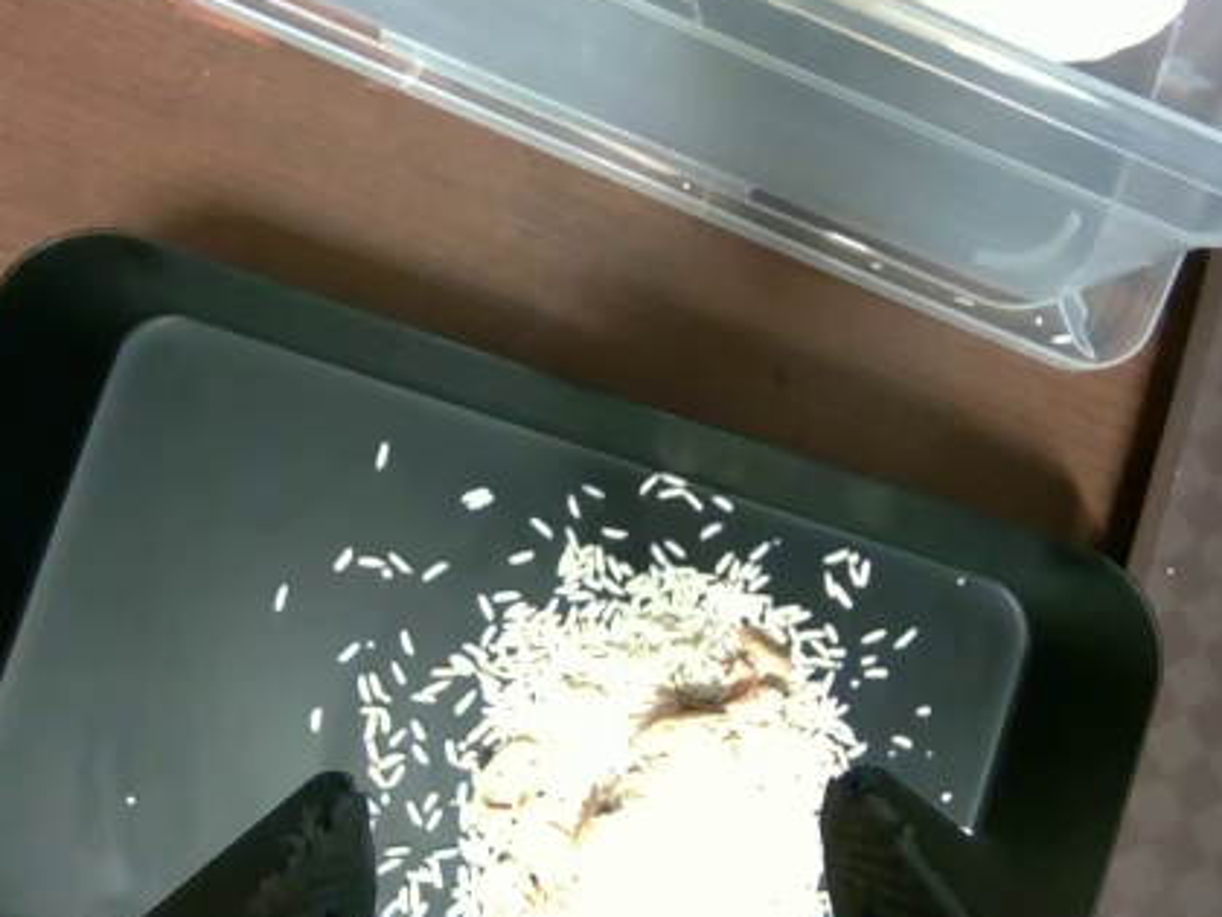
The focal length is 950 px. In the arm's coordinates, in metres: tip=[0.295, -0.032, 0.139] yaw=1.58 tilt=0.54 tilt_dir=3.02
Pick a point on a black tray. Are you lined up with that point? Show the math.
Black tray: pixel (184, 397)
Spot straight below the gripper: (540, 662)
Gap right in the picture ≈ -0.091 m
Gap up in the picture ≈ 0.066 m
Picture right, in the arm's axes = (cos(yaw), sin(yaw)) = (cos(1.58), sin(1.58)) = (-0.009, 1.000)
Picture up, in the arm's axes = (-sin(yaw), cos(yaw)) = (-1.000, -0.009)
Move = gap right × picture right + gap up × picture up = -0.091 × (-0.009, 1.000) + 0.066 × (-1.000, -0.009) = (-0.065, -0.092) m
Target = tip + move = (0.295, -0.032) + (-0.065, -0.092) = (0.230, -0.124) m
Length of the move = √((-0.065)² + (-0.092)²) = 0.113 m
Lined up (within 0.02 m)? 0.113 ≥ 0.02, so no
